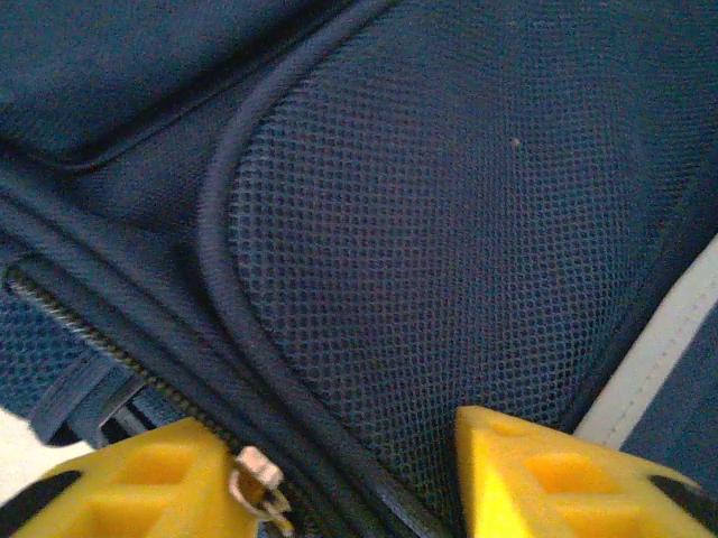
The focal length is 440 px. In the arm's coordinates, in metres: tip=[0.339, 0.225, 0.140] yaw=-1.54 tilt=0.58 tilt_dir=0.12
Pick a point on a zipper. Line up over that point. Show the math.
Zipper: pixel (255, 479)
Going straight down, the gripper lands at: (363, 426)
Gap right in the picture ≈ -0.018 m
Gap up in the picture ≈ -0.005 m
Picture right, in the arm's axes = (cos(yaw), sin(yaw)) = (cos(-1.54), sin(-1.54)) = (0.031, -1.000)
Picture up, in the arm's axes = (-sin(yaw), cos(yaw)) = (1.000, 0.031)
Move = gap right × picture right + gap up × picture up = -0.018 × (0.031, -1.000) + (-0.005) × (1.000, 0.031) = (-0.006, 0.018) m
Target = tip + move = (0.339, 0.225) + (-0.006, 0.018) = (0.333, 0.243) m
Distance to move = √((-0.006)² + 0.018²) = 0.019 m
Already lined up (within 0.02 m)? 0.019 < 0.02, so yes
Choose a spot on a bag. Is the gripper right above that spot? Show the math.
Bag: pixel (310, 226)
Going straight down, the gripper lands at: (363, 426)
Gap right in the picture ≈ -0.011 m
Gap up in the picture ≈ 0.042 m
Picture right, in the arm's axes = (cos(yaw), sin(yaw)) = (cos(-1.54), sin(-1.54)) = (0.031, -1.000)
Picture up, in the arm's axes = (-sin(yaw), cos(yaw)) = (1.000, 0.031)
Move = gap right × picture right + gap up × picture up = -0.011 × (0.031, -1.000) + 0.042 × (1.000, 0.031) = (0.042, 0.012) m
Target = tip + move = (0.339, 0.225) + (0.042, 0.012) = (0.381, 0.237) m
Distance to move = √(0.042² + 0.012²) = 0.044 m
Lined up (within 0.02 m)? 0.044 ≥ 0.02, so no
